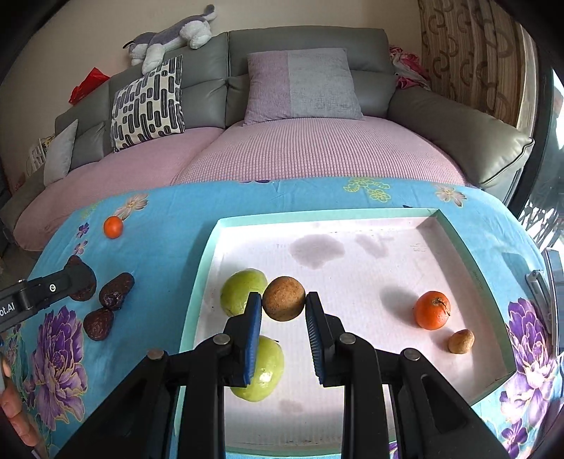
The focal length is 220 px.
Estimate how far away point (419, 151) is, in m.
0.407
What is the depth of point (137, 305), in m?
0.195
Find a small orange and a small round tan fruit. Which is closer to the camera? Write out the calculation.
Small orange: at (112, 225), depth ≈ 27.1 cm
Small round tan fruit: at (284, 293), depth ≈ 11.3 cm
Compare the depths: 11.3 < 27.1
Closer: small round tan fruit
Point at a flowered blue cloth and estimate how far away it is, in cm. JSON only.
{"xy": [151, 217], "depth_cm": 30.5}
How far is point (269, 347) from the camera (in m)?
0.131
